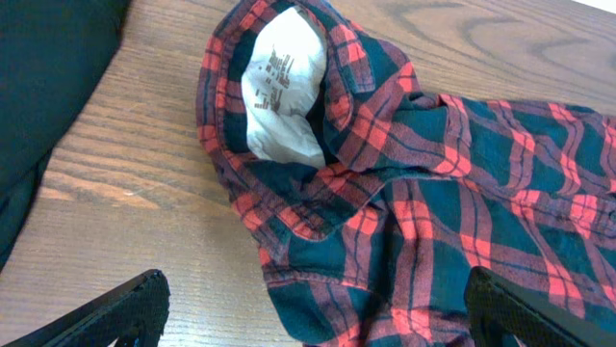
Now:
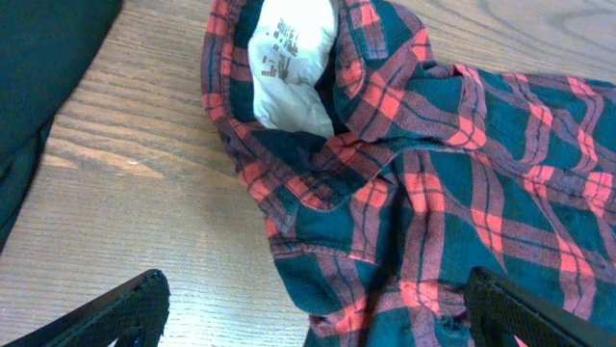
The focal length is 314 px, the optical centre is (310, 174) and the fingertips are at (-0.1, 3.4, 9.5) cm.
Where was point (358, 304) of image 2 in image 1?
[351, 331]
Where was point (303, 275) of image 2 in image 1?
[296, 303]
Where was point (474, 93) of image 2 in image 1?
[458, 123]
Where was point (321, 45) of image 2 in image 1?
[312, 77]
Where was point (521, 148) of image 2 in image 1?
[505, 175]
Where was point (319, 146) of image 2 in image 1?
[310, 177]
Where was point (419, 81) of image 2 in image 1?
[405, 112]
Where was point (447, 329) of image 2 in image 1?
out of view
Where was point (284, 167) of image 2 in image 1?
[276, 198]
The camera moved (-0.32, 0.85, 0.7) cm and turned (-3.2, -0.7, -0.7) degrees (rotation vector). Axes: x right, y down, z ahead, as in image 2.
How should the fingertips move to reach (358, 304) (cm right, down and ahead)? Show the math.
Match in image 1: (351, 331)
Lens distortion: small
With the camera's turn undone = (351, 331) rotated by (3.2, 0.7, 0.7) degrees = (352, 310)
Disparity in x = 352 − 358 = -6 px, too small to triangulate
Estimated depth ≈ 24.2 cm
Right of the camera = (x − centre x) × depth ÷ focal length = (358 − 310) × 24.2 ÷ 314 = 3.7 cm
Down from the camera = (y − centre y) × depth ÷ focal length = (304 − 174) × 24.2 ÷ 314 = 10.0 cm
From the fingertips = (right, down, depth) − fingertips = (3.7, 10.0, 24.2) − (-0.1, 3.4, 9.5) = (3.8, 6.6, 14.7) cm
Between the fingers? no
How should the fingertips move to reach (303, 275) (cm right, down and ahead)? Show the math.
Match in image 1: (296, 303)
Lens distortion: small
With the camera's turn undone = (296, 303) rotated by (3.2, 0.7, 0.7) degrees = (299, 283)
Disparity in y = 283 − 275 = 8 px, too small to triangulate
Estimated depth ≈ 23.4 cm
Right of the camera = (x − centre x) × depth ÷ focal length = (303 − 310) × 23.4 ÷ 314 = -0.5 cm
Down from the camera = (y − centre y) × depth ÷ focal length = (275 − 174) × 23.4 ÷ 314 = 7.5 cm
From the fingertips = (right, down, depth) − fingertips = (-0.5, 7.5, 23.4) − (-0.1, 3.4, 9.5) = (-0.4, 4.1, 13.9) cm
Between the fingers? no
